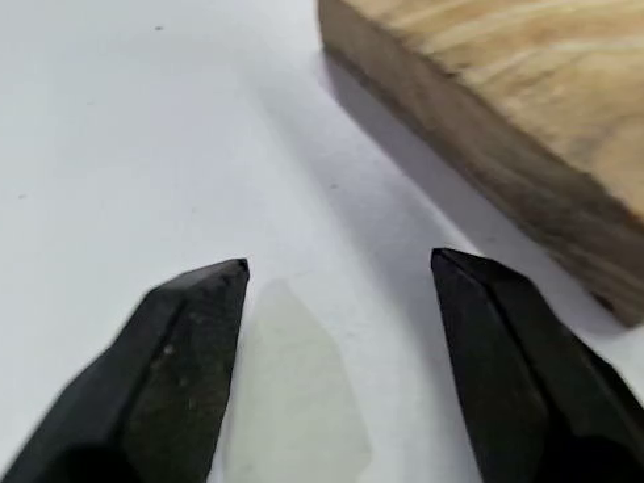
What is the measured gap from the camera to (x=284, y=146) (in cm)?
14.0

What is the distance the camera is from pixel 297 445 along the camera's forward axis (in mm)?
81

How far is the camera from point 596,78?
0.094 metres

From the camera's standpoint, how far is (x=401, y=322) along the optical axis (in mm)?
95

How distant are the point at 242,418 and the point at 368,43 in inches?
4.98

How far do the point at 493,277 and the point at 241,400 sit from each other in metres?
0.060

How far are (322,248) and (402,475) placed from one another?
0.057m

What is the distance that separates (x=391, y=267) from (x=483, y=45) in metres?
0.065

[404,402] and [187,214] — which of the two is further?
[187,214]

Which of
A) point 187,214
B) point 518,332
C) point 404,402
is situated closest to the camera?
point 518,332

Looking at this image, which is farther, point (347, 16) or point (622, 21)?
point (347, 16)

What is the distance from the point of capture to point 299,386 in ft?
0.290

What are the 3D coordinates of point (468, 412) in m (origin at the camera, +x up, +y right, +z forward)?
(-0.033, 0.028, 0.076)

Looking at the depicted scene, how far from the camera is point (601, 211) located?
3.12 inches

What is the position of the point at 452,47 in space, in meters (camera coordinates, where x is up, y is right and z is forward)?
(0.054, 0.036, 0.113)

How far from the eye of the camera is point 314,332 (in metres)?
0.096

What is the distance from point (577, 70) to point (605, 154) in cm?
2.9

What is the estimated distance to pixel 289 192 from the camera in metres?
0.126

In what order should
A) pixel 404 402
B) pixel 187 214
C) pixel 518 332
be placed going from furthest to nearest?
pixel 187 214 → pixel 404 402 → pixel 518 332

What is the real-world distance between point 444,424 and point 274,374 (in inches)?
1.49

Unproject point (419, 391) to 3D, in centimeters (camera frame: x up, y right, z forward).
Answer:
(-3.2, 2.1, 8.5)

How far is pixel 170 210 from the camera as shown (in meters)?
0.128
